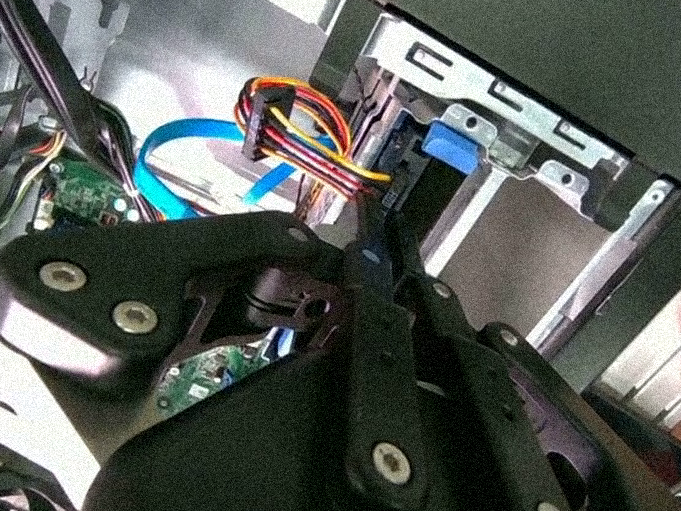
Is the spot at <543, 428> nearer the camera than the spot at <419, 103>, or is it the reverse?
spot at <543, 428>
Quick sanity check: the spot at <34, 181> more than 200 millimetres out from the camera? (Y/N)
Y
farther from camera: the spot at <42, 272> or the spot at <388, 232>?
spot at <388, 232>
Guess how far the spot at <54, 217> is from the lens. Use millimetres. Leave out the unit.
302
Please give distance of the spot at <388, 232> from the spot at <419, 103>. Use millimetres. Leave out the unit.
40
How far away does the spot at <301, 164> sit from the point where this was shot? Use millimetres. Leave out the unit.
159
